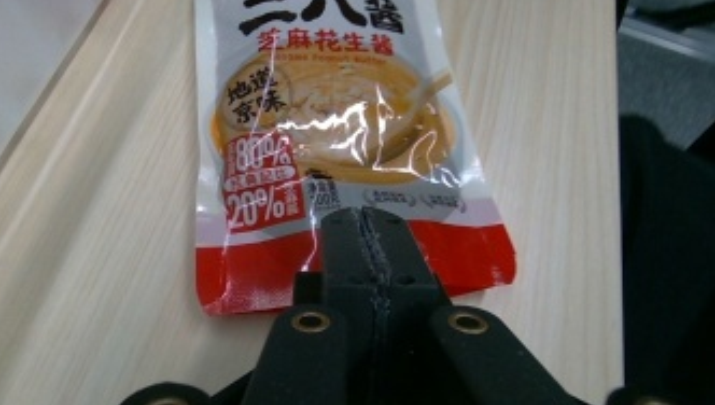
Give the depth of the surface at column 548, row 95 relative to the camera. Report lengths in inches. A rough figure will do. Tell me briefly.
Looking through the camera, the surface at column 548, row 95 is about 7 inches away.
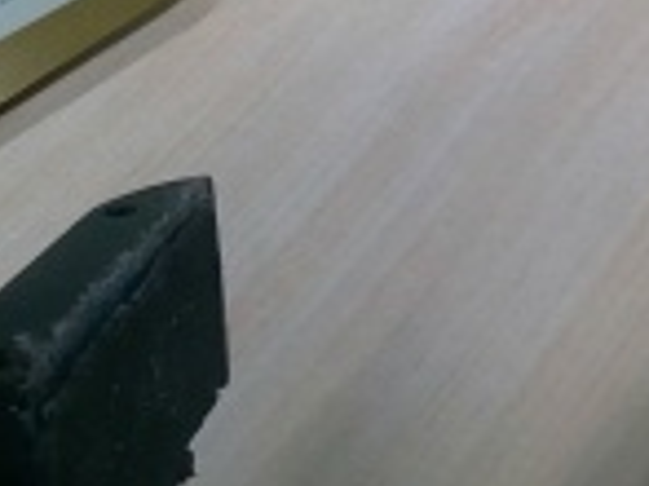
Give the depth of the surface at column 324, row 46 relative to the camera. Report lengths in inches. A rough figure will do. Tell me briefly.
Looking through the camera, the surface at column 324, row 46 is about 6 inches away.
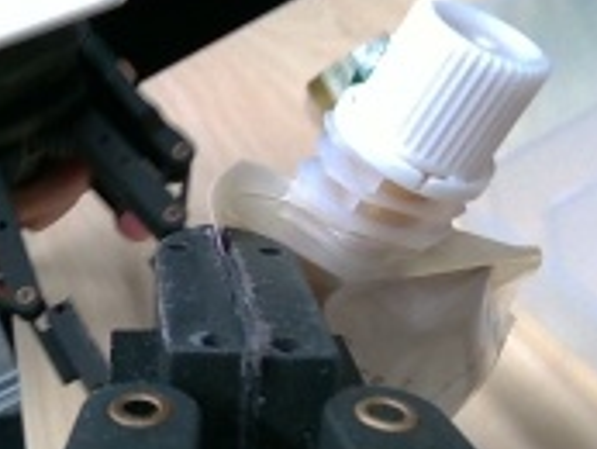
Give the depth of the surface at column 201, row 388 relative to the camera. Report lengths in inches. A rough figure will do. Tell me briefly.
Looking through the camera, the surface at column 201, row 388 is about 3 inches away.
